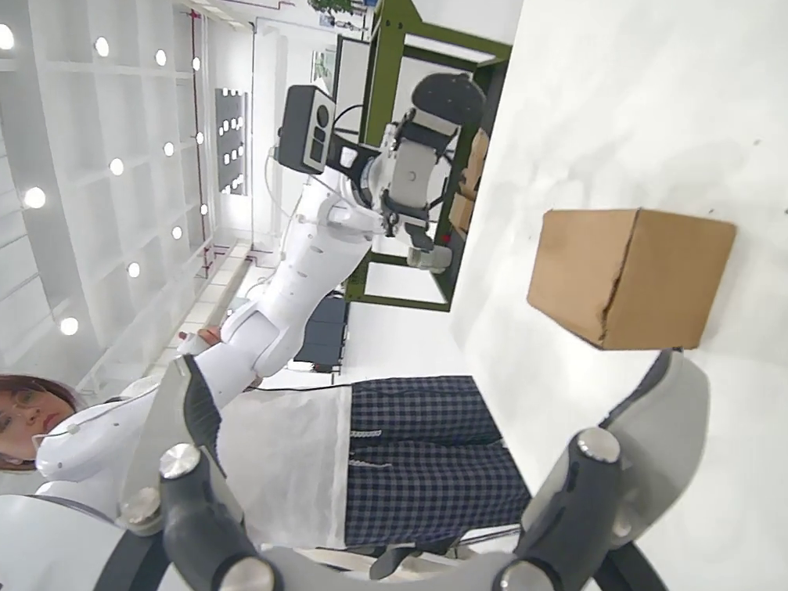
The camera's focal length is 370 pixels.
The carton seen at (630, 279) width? Approximately 3.3 inches
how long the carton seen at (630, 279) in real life Approximately 4.9 inches
